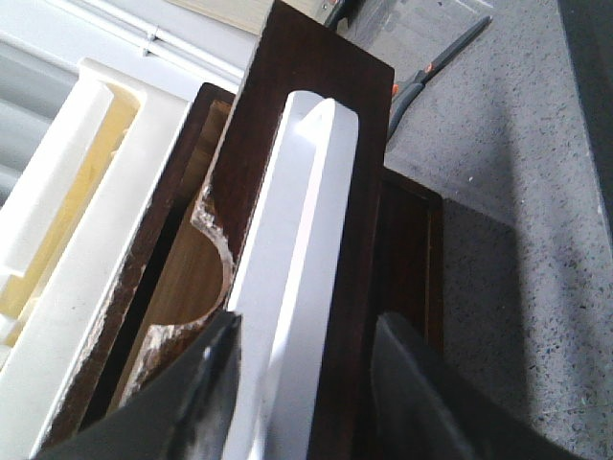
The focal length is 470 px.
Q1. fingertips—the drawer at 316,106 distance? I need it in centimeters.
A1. Approximately 11 centimeters.

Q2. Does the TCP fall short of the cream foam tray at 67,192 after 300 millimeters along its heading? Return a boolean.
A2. False

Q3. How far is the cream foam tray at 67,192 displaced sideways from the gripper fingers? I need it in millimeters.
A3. Left: 128 millimeters.

